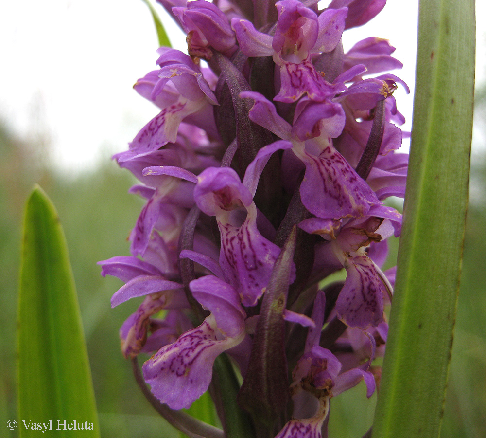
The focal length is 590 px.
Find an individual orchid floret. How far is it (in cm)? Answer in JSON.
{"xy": [236, 231], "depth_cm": 6.7}
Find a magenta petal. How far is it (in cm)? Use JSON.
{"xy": [185, 365], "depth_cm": 6.5}
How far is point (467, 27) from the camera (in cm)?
6.2
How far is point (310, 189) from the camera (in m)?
0.066
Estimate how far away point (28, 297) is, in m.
0.073
